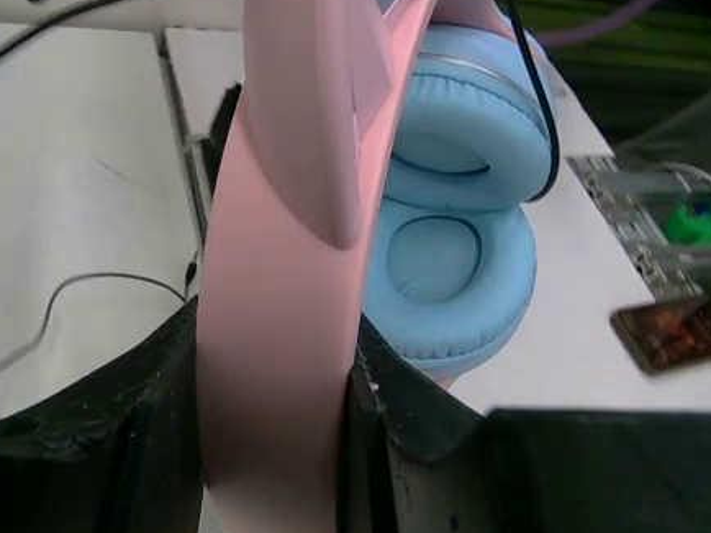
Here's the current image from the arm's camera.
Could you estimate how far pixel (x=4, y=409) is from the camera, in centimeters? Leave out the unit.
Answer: 45.3
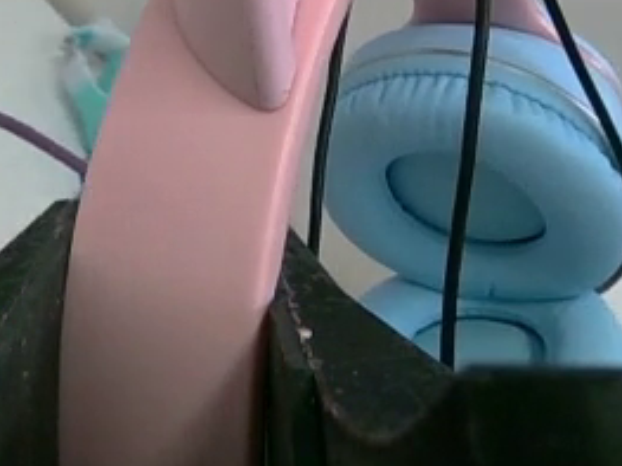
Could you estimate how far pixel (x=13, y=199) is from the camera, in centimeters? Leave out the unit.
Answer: 72.5
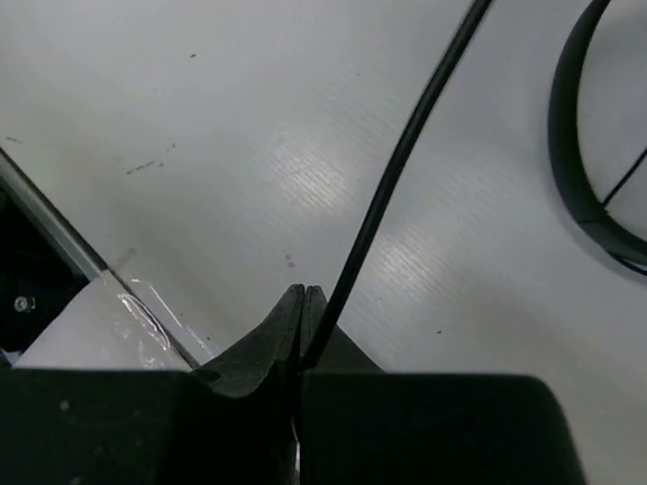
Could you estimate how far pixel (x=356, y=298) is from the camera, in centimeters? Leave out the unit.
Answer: 25.4
